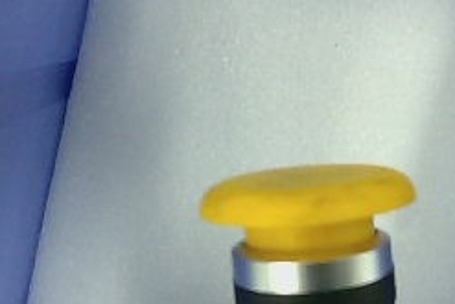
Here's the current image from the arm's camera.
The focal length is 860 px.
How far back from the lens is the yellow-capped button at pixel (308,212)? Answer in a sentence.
The depth of the yellow-capped button at pixel (308,212) is 0.148 metres.
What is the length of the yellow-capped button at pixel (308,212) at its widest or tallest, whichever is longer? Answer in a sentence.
The object referred to as the yellow-capped button at pixel (308,212) is roughly 0.035 metres long.
